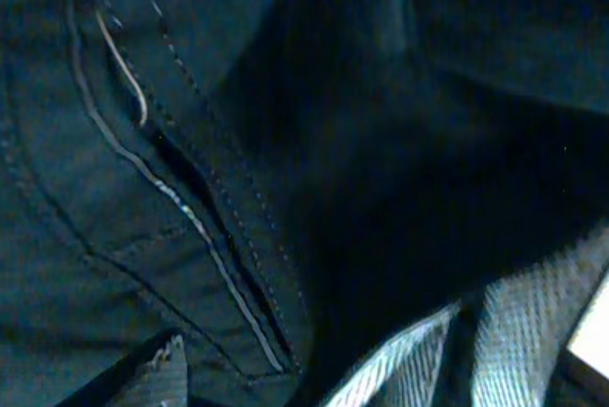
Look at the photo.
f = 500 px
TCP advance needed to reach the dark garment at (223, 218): 8.8cm.
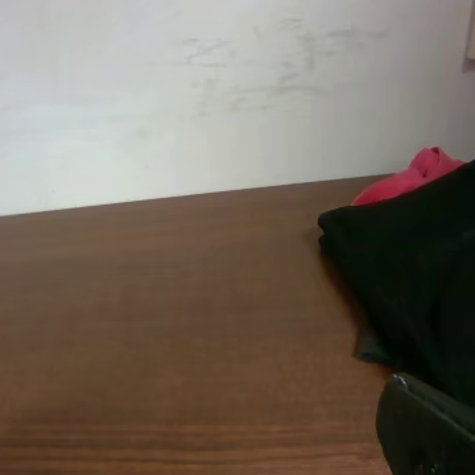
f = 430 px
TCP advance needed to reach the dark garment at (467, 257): 24.9cm.
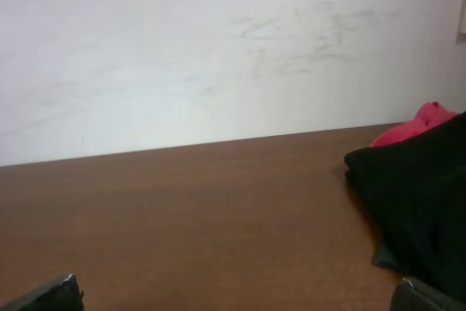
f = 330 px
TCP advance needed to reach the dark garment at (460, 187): 24.5cm.
